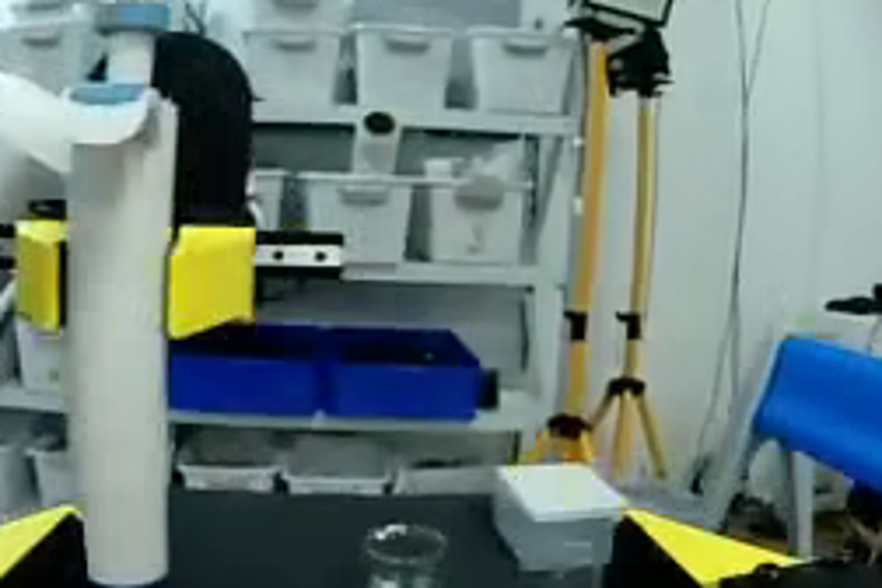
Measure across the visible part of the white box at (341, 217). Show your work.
Real size ≈ 26.2 cm
Opposite edges: (306, 217), (407, 217)
Size in pixels = 407 - 306 = 101 px
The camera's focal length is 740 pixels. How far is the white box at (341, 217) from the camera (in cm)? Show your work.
Distance = focal length · real size / size in pixels = 740 · 26.2 / 101 = 192.0 cm
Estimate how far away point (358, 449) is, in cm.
223.9
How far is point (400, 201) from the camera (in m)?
1.894
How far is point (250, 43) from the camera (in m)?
2.028
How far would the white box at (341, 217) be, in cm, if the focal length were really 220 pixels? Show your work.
Distance = focal length · real size / size in pixels = 220 · 26.2 / 101 = 57.1 cm
